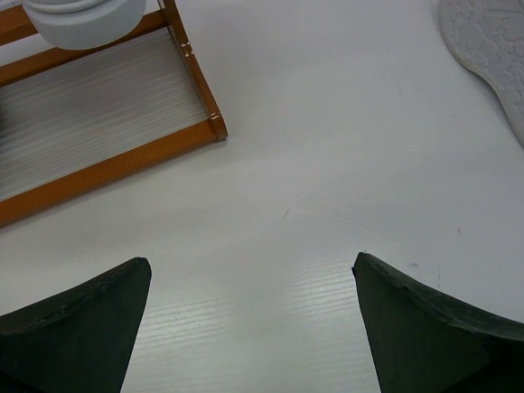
The fingertips would come level with the sole-up white shoe at (x=500, y=37) after a forward move of 0.272 m.
